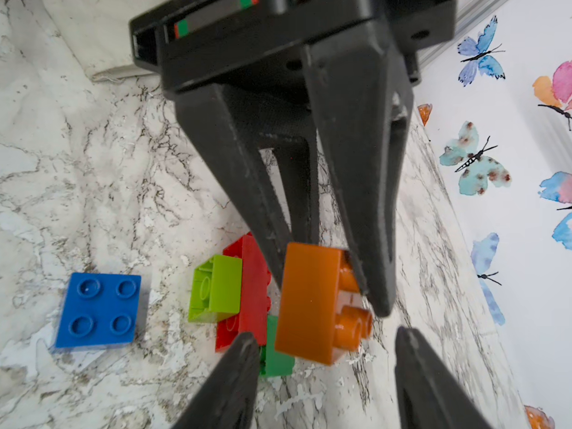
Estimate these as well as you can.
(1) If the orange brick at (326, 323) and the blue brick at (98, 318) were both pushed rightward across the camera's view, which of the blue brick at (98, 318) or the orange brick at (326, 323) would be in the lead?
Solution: the orange brick
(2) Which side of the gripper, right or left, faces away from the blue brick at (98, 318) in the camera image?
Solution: right
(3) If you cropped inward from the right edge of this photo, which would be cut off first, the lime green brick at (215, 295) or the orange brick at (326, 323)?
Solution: the orange brick
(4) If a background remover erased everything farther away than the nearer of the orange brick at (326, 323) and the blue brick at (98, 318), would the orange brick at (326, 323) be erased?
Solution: no
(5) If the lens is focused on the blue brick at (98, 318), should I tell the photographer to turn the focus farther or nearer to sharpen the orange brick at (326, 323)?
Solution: nearer
